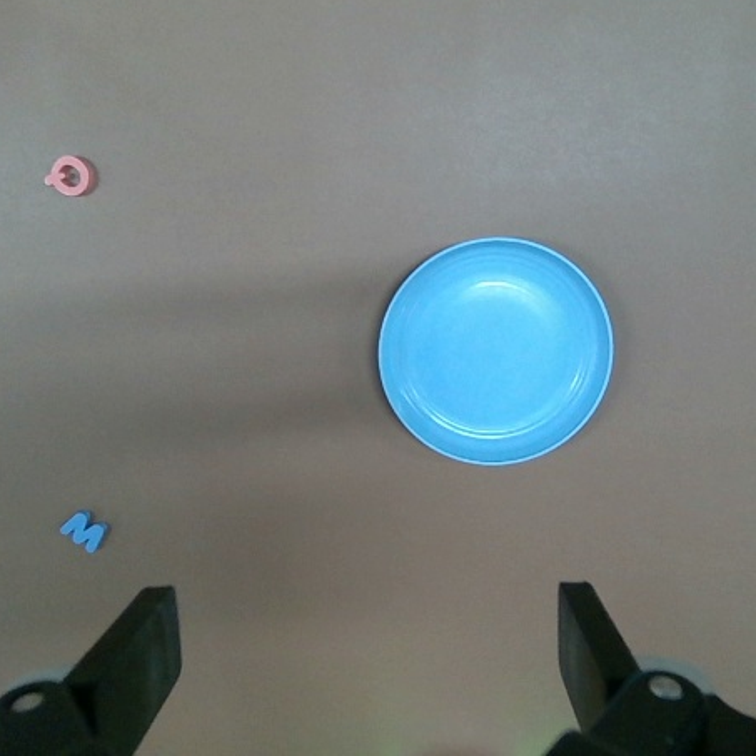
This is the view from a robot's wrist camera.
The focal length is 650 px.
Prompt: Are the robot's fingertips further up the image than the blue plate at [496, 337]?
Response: no

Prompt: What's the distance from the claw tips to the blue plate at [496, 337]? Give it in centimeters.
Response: approx. 41.2 cm

